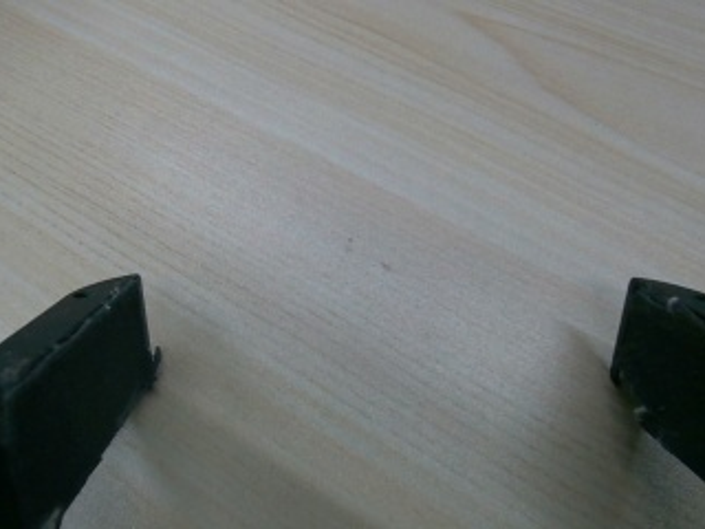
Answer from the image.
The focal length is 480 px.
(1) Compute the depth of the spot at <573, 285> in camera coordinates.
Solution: The depth is 12.3 centimeters.
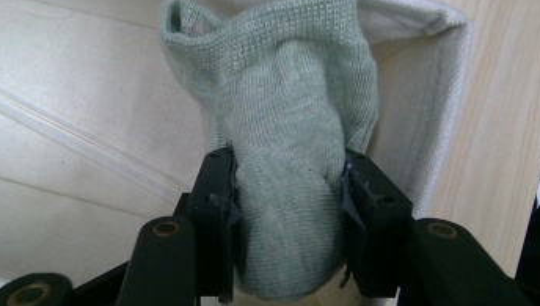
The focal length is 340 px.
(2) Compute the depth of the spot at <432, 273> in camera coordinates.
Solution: The depth is 6.2 centimeters.
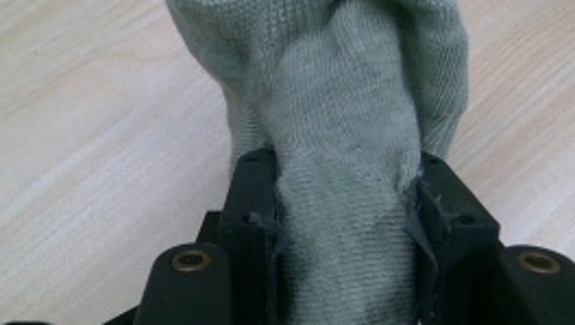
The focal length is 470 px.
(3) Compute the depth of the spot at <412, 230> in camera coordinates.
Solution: The depth is 8.8 centimeters.
